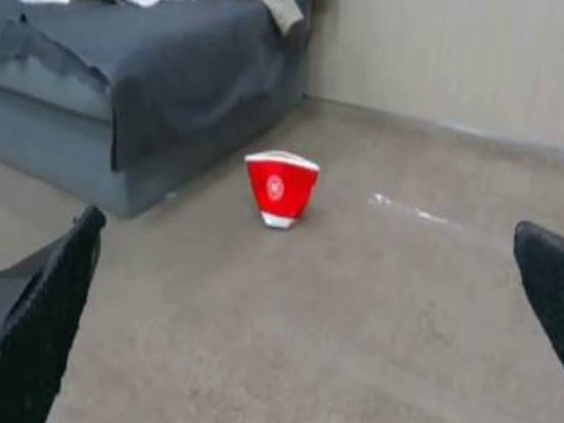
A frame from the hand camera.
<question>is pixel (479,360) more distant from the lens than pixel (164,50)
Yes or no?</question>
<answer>no</answer>
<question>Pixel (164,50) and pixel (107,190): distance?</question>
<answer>0.253 m</answer>
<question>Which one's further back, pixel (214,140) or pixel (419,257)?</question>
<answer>pixel (214,140)</answer>
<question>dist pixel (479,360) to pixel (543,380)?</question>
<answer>0.085 m</answer>
